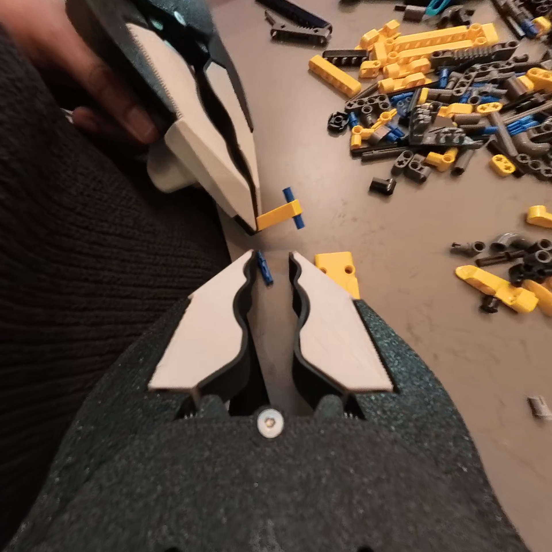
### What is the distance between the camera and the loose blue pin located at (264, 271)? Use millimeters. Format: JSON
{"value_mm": 153}

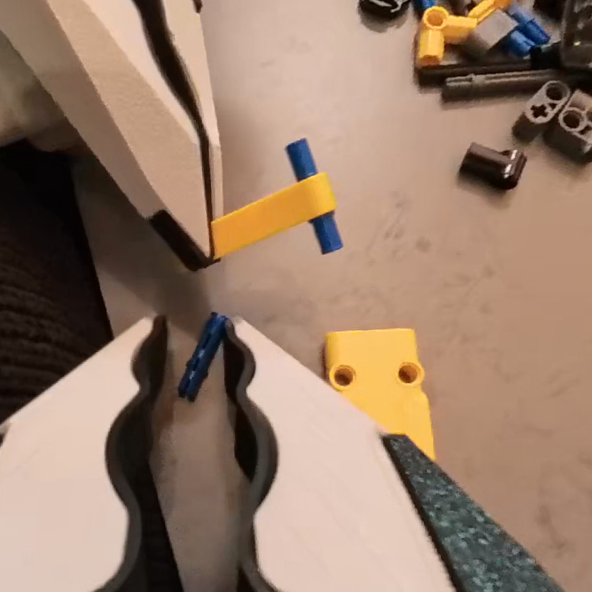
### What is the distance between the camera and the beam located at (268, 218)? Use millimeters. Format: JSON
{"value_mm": 127}

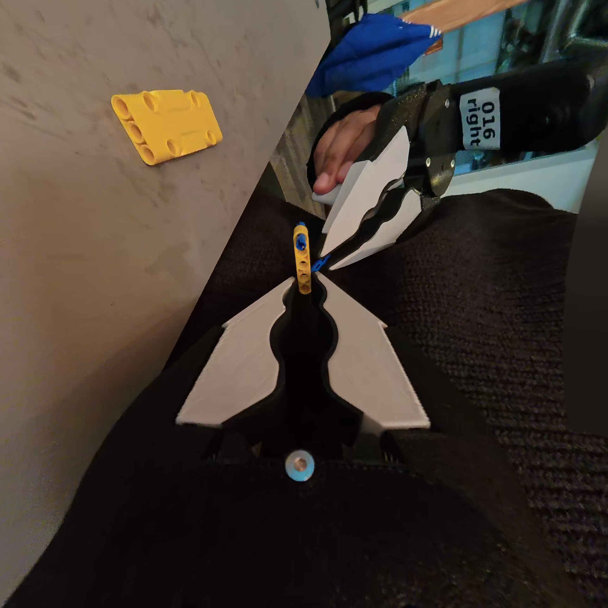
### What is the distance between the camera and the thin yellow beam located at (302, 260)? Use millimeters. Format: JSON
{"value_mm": 137}

